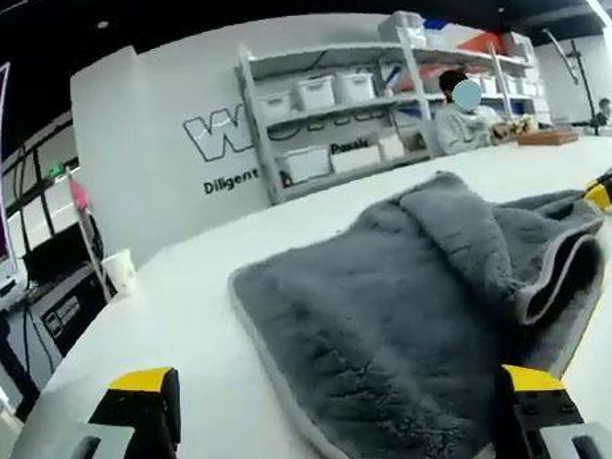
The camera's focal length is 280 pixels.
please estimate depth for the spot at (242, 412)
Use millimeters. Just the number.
142
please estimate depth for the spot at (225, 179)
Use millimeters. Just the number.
2545
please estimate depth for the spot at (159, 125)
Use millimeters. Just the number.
2255
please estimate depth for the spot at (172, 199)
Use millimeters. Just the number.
2402
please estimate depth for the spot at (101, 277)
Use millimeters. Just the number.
1996
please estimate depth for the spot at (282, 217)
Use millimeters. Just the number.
756
